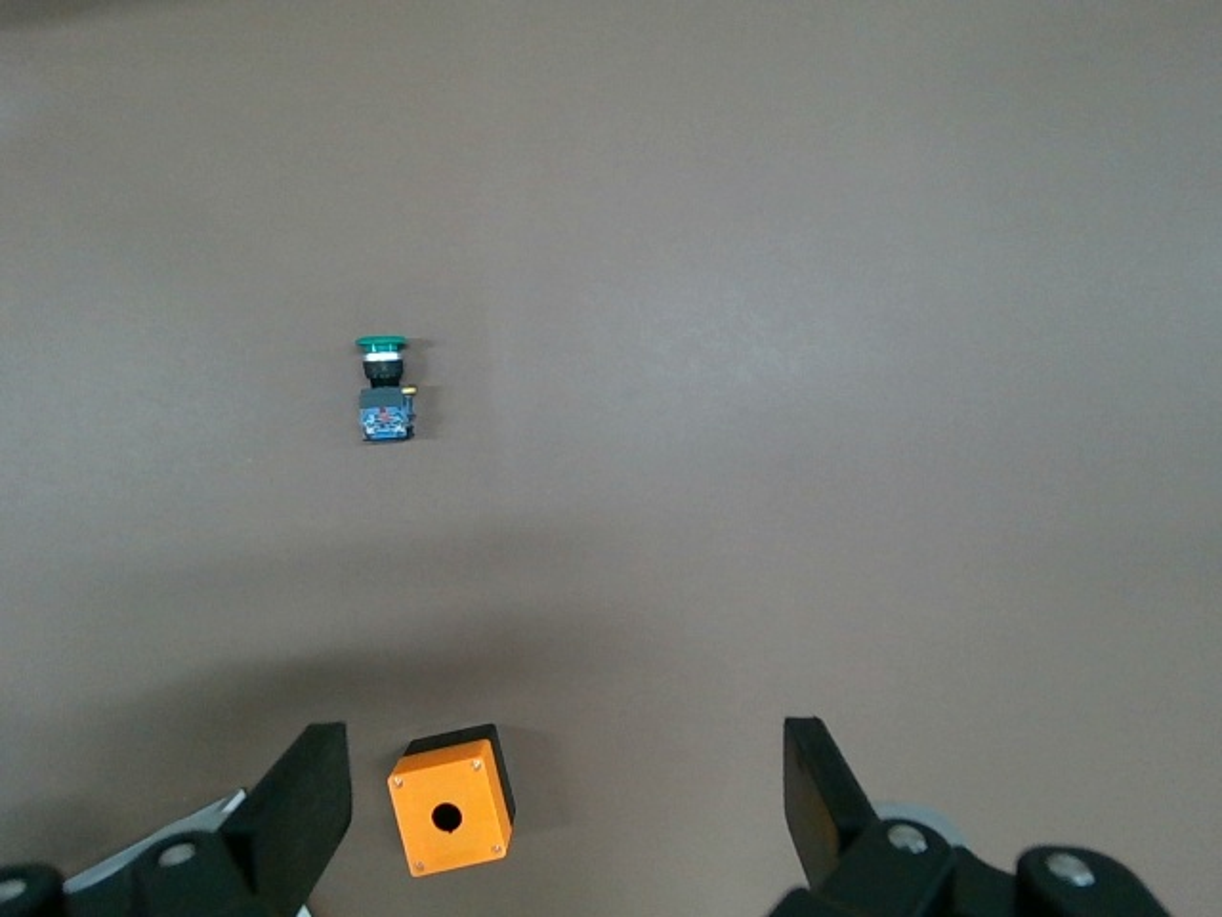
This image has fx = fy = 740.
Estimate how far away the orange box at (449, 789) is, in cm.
53.8
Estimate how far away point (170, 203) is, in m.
0.57
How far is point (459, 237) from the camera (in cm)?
57.6
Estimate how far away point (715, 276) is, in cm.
57.9
